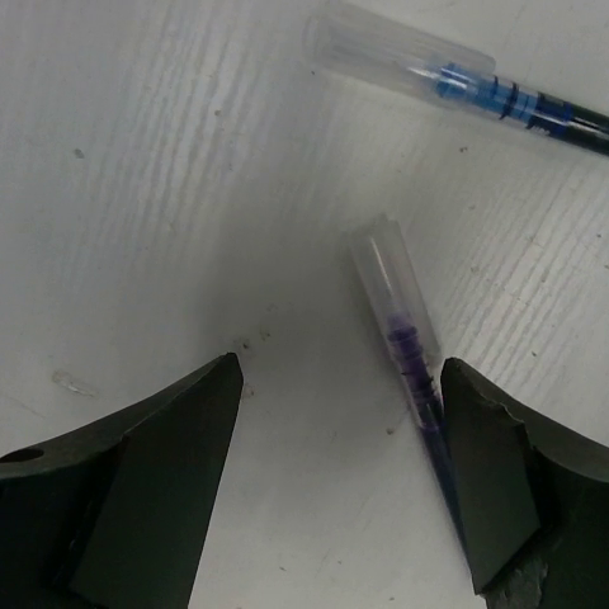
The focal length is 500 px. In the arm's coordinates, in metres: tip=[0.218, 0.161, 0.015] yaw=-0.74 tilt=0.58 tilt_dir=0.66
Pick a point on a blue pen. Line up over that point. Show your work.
Blue pen: at (538, 108)
Going straight down, the gripper lands at: (338, 362)
Error right in the image ≈ 0.053 m
Error up in the image ≈ 0.073 m
Image right, in the arm's axes = (cos(yaw), sin(yaw)) = (cos(-0.74), sin(-0.74)) = (0.738, -0.674)
Image up, in the arm's axes = (-sin(yaw), cos(yaw)) = (0.674, 0.738)
Move = error right × image right + error up × image up = 0.053 × (0.738, -0.674) + 0.073 × (0.674, 0.738) = (0.088, 0.018) m
Goal = tip + move = (0.218, 0.161) + (0.088, 0.018) = (0.306, 0.179) m
Distance to move = √(0.088² + 0.018²) = 0.090 m
Lined up before moving (within 0.02 m)? 0.090 ≥ 0.02, so no
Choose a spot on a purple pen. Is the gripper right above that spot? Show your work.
Purple pen: at (405, 330)
Going straight down, the gripper lands at: (338, 362)
Error right in the image ≈ 0.020 m
Error up in the image ≈ 0.010 m
Image right, in the arm's axes = (cos(yaw), sin(yaw)) = (cos(-0.74), sin(-0.74)) = (0.738, -0.674)
Image up, in the arm's axes = (-sin(yaw), cos(yaw)) = (0.674, 0.738)
Move = error right × image right + error up × image up = 0.020 × (0.738, -0.674) + 0.010 × (0.674, 0.738) = (0.022, -0.006) m
Goal = tip + move = (0.218, 0.161) + (0.022, -0.006) = (0.240, 0.155) m
Distance to move = √(0.022² + (-0.006)²) = 0.023 m
Lined up (within 0.02 m)? 0.023 ≥ 0.02, so no
